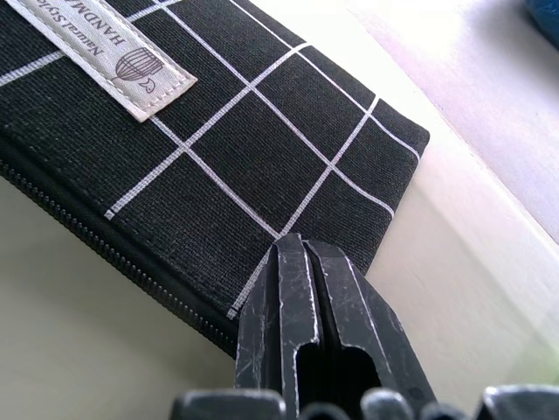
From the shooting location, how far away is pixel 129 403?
83mm

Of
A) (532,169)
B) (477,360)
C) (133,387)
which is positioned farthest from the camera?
(532,169)

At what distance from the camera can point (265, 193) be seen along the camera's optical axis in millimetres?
108

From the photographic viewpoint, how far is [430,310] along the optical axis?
0.13m

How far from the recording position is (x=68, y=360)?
0.271 feet

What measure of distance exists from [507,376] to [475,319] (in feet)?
0.07

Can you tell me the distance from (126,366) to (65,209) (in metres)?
0.04

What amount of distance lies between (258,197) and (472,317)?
9.8cm

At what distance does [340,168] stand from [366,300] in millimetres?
67

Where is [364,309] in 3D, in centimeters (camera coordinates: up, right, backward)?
(-1.9, 1.7, -6.5)

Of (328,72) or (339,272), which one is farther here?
(328,72)

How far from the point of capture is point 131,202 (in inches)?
3.38

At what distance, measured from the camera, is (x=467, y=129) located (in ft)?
0.59

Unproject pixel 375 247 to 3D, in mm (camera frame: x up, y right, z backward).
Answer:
(-13, 35, -123)

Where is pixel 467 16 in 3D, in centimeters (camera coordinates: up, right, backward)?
(12.9, 12.8, -22.7)

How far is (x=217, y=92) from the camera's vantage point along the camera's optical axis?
11.1 centimetres

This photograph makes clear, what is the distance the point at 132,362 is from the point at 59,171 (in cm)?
5.0

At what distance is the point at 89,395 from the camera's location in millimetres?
81

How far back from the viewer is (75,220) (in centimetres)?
8.2

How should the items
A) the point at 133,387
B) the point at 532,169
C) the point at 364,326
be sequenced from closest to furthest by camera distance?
the point at 364,326
the point at 133,387
the point at 532,169

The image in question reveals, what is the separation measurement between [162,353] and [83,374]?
0.060ft

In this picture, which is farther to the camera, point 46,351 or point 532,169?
point 532,169
